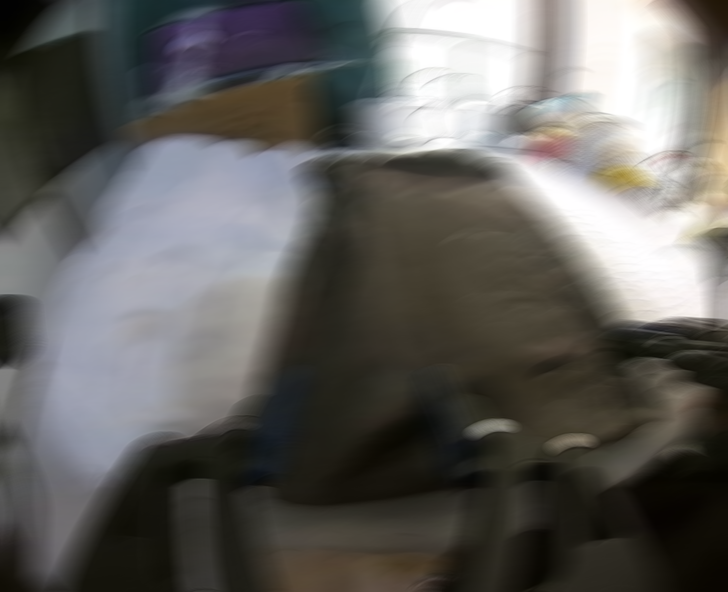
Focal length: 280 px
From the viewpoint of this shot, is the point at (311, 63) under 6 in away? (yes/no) no
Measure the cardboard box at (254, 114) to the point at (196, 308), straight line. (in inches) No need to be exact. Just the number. 12
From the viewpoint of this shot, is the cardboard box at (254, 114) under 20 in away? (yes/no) yes
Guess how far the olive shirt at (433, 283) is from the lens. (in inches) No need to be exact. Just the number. 7
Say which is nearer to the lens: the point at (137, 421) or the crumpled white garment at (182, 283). point at (137, 421)
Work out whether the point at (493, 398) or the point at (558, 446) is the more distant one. point at (493, 398)
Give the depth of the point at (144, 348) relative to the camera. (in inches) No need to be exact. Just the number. 5
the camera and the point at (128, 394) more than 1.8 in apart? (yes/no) yes
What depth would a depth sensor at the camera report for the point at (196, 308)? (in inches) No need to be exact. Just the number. 6
